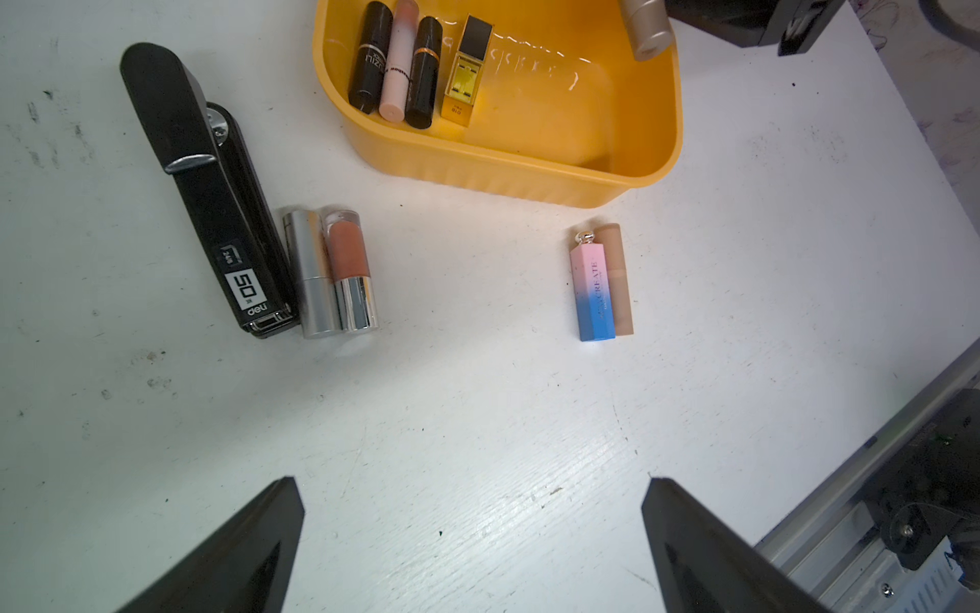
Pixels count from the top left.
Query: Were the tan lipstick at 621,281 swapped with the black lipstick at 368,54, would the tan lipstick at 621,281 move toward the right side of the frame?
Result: no
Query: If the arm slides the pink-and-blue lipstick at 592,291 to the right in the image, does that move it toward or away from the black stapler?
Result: away from
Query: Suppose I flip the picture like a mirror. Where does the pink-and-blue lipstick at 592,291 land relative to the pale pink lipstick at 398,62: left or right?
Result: left
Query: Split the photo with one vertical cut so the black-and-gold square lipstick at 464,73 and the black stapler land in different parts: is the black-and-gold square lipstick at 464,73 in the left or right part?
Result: right
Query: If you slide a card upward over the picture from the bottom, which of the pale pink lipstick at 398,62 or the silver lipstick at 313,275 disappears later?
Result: the pale pink lipstick
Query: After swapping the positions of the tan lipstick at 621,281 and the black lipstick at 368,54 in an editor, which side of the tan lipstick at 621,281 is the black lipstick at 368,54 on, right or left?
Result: right
